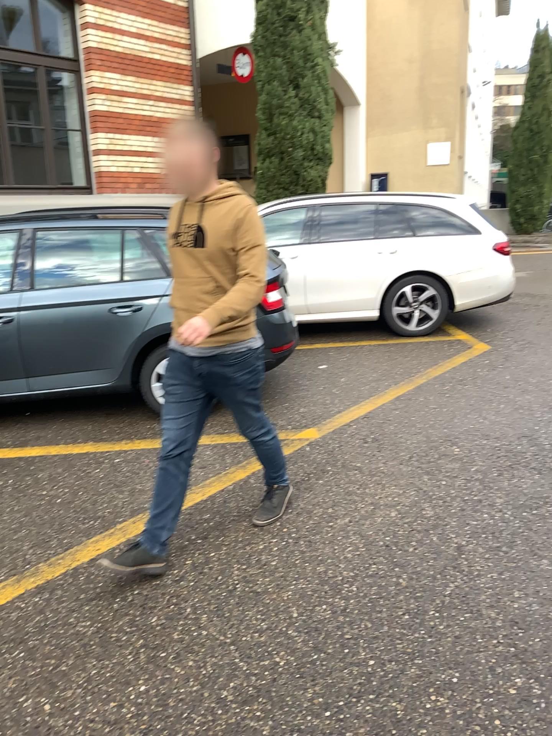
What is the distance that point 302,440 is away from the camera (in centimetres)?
399

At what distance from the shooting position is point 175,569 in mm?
2664

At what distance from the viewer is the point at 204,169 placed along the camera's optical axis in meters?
2.43

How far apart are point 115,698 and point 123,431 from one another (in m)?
2.38

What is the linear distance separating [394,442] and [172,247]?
2.04m

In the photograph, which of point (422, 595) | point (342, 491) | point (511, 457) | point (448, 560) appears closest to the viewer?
point (422, 595)

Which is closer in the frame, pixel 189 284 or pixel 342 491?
pixel 189 284

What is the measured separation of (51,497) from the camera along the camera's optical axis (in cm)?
332

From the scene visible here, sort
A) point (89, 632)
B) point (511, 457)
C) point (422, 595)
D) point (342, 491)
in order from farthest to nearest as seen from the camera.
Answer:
point (511, 457), point (342, 491), point (422, 595), point (89, 632)

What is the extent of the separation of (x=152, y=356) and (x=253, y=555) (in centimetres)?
192

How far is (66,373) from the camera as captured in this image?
13.9 feet

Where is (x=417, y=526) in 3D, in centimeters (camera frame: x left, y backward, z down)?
(-68, -294, 80)

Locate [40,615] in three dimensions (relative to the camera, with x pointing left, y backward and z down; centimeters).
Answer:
(92, -239, 100)

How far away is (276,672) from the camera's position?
2094 millimetres

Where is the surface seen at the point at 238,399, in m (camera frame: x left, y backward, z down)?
(0.16, -2.69, 0.17)

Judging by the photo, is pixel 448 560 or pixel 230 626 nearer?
pixel 230 626

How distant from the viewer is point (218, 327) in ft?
7.99

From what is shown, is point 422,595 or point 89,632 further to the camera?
point 422,595

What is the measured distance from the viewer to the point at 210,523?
9.91 feet

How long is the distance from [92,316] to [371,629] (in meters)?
2.77

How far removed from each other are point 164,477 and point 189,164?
1.31 metres

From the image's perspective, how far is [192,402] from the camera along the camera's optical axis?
2658 mm

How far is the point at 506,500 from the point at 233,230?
6.43 feet
